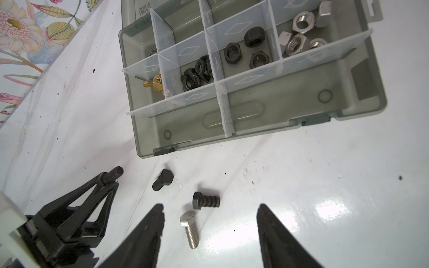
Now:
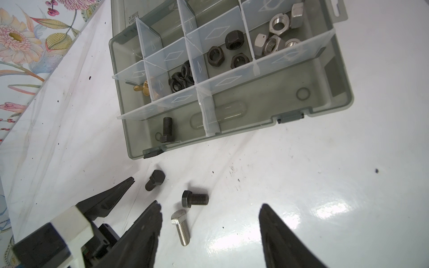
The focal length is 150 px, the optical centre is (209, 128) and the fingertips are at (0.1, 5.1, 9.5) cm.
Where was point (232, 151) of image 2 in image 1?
[247, 152]
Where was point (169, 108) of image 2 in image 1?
[180, 105]
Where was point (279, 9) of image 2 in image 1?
[304, 7]
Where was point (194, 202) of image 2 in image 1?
[205, 204]
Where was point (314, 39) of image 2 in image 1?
[344, 40]
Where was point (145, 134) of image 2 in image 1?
[152, 132]
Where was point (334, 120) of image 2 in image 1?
[360, 125]
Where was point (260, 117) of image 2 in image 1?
[278, 119]
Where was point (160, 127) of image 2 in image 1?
[169, 125]
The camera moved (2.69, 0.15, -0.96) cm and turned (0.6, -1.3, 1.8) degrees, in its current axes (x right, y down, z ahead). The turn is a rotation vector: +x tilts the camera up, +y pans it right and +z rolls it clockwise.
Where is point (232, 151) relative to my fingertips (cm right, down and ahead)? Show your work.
Match in image 1: (247, 152)
Lens distortion: small
With the camera's turn undone = (247, 152) rotated by (-0.6, 1.3, -1.8) degrees = (251, 152)
Shift in x = 251 - 232 = 19 px
Pixels from centre = 251 - 209 = 42 px
Depth = (focal length * move right - pixels from centre * move ahead) / shift = (150 * 2.69 - 42 * (-0.96)) / 19 = (403.5 - (-40.32)) / 19 = 443.82 / 19 = 23.4 cm
Right of the camera ~ 3.6 cm
Down from the camera ~ 3.2 cm
Offset = (right, down, depth) - fingertips = (3.6, 3.2, 23.4) - (0.1, 5.1, 9.5) = (3.5, -1.9, 13.9) cm
If I closed now, would that point be between the fingertips? no
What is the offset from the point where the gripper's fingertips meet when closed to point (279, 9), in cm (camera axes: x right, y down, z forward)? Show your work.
Match in image 1: (304, 7)
Lens distortion: small
With the camera's turn undone = (304, 7) rotated by (-0.6, 1.3, -1.8) degrees = (304, 5)
Shift in x = 304 - 279 = 25 px
Pixels from centre = 304 - 209 = 95 px
Depth = (focal length * move right - pixels from centre * move ahead) / shift = (150 * 2.69 - 95 * (-0.96)) / 25 = (403.5 - (-91.2)) / 25 = 494.7 / 25 = 19.8 cm
Right of the camera ~ 9.2 cm
Down from the camera ~ -14.7 cm
Offset = (right, down, depth) - fingertips = (9.2, -14.7, 19.8) - (0.1, 5.1, 9.5) = (9.1, -19.8, 10.3) cm
If I closed now, would that point be between the fingertips? no
